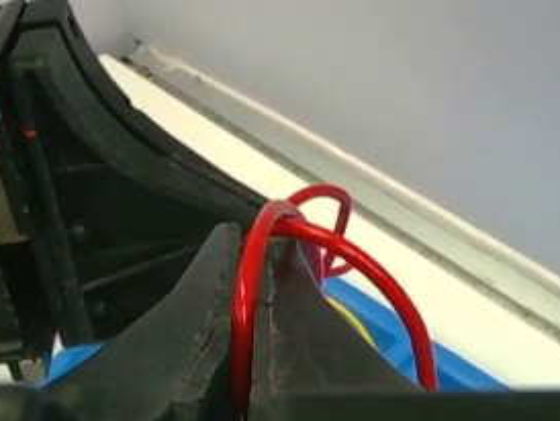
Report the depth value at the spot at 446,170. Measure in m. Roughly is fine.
The estimated depth of the spot at 446,170 from the camera is 0.58 meters.
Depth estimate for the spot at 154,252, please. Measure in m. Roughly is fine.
The range from the camera to the spot at 154,252 is 0.25 meters.
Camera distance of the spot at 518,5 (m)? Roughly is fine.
The distance between the lens and the spot at 518,5 is 0.42 meters.
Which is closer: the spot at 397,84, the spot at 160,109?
For the spot at 397,84 versus the spot at 160,109, closer to the camera is the spot at 397,84.
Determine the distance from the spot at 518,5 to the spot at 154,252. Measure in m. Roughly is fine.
distance from the spot at 518,5 to the spot at 154,252 is roughly 0.27 meters
